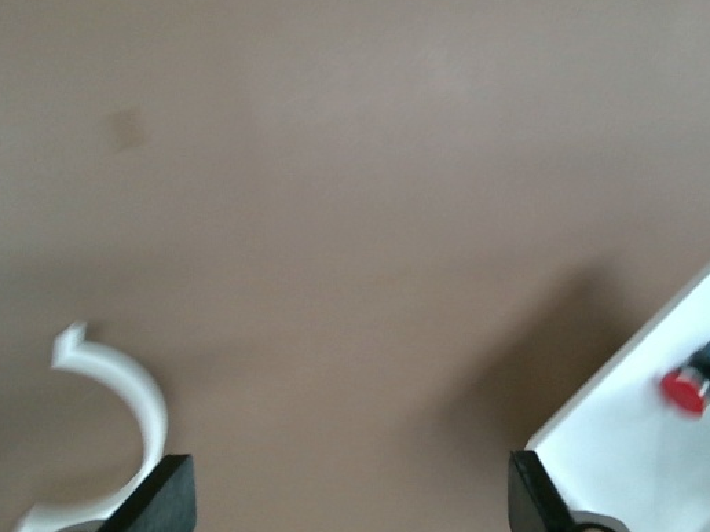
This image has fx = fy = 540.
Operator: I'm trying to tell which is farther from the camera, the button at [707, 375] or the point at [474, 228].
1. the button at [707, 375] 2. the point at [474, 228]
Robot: 2. the point at [474, 228]
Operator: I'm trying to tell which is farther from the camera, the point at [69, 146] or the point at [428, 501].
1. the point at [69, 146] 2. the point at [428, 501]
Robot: 2. the point at [428, 501]
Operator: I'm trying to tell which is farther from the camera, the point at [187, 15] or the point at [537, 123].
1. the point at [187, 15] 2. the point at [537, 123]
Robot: 2. the point at [537, 123]
